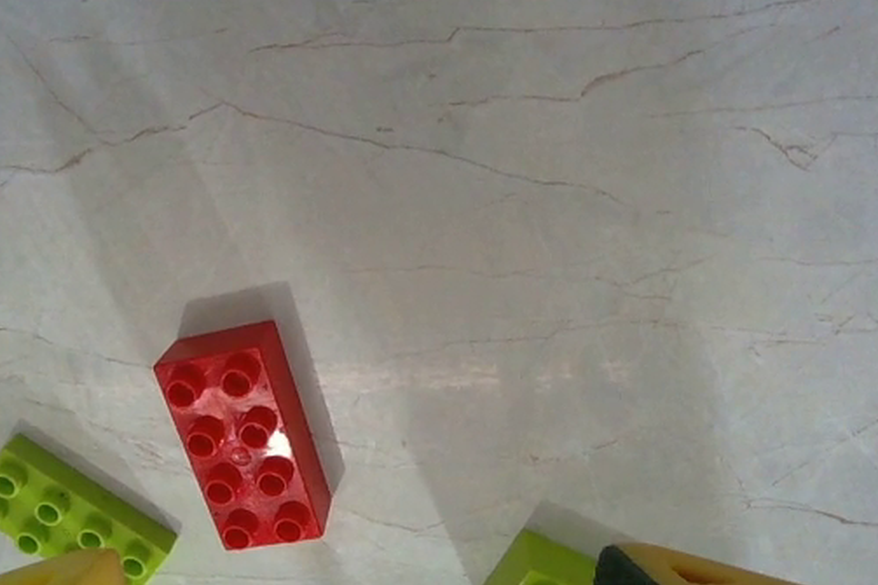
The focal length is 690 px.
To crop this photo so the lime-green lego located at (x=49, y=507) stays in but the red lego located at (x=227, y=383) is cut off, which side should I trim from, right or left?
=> right
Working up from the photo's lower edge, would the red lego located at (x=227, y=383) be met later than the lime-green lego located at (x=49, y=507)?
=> yes
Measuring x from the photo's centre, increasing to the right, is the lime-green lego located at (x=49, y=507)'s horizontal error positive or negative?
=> negative
